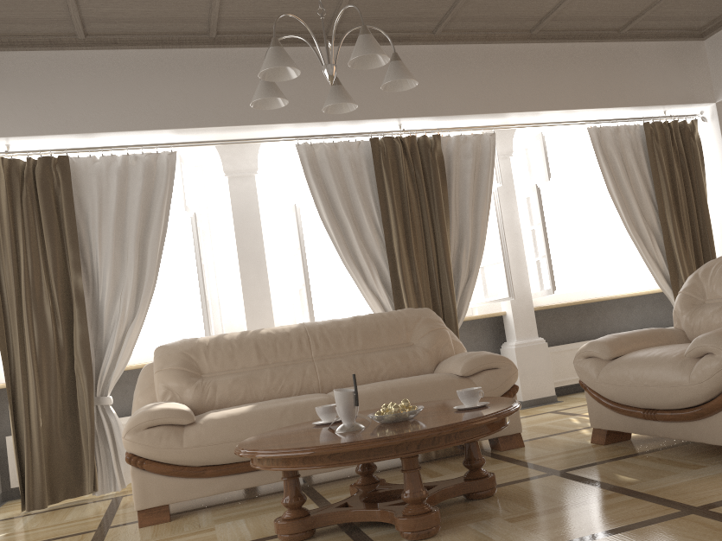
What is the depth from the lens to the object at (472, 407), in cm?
311.5
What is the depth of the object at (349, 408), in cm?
297.0
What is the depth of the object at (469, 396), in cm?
311.3
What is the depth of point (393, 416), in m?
3.016
